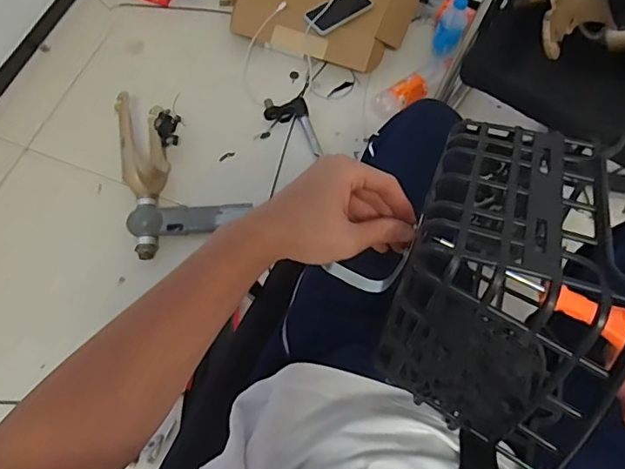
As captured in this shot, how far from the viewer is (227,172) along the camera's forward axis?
1177 mm

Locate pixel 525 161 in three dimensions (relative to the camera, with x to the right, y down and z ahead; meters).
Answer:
(0.155, -0.055, 0.379)

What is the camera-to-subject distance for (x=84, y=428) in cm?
31.4

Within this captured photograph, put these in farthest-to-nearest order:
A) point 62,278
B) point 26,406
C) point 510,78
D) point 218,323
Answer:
1. point 62,278
2. point 510,78
3. point 218,323
4. point 26,406

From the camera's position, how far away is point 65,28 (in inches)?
50.40

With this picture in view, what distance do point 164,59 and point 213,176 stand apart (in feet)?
1.17

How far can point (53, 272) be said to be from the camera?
1101mm

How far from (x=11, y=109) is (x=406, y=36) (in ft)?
3.24

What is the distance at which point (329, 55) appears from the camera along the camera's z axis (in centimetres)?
122.9

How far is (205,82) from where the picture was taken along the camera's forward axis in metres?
1.20

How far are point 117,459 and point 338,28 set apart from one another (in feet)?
3.53

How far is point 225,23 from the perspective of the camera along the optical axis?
1284mm

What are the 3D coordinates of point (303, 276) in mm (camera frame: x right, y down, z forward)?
(-10, 41, 527)

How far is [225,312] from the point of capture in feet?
1.23

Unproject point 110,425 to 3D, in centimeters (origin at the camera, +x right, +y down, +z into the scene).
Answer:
(-12.5, 11.7, 32.5)

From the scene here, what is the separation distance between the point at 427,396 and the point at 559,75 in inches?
22.10

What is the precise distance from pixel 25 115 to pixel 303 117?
0.66 metres

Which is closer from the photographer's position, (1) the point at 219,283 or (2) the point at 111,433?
(2) the point at 111,433

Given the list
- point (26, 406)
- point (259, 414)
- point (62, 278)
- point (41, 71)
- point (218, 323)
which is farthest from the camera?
point (41, 71)

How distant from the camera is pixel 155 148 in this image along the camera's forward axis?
1.12m

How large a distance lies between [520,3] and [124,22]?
38.89 inches

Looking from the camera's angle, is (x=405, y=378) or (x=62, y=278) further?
(x=62, y=278)

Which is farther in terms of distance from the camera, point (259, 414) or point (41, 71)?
point (41, 71)
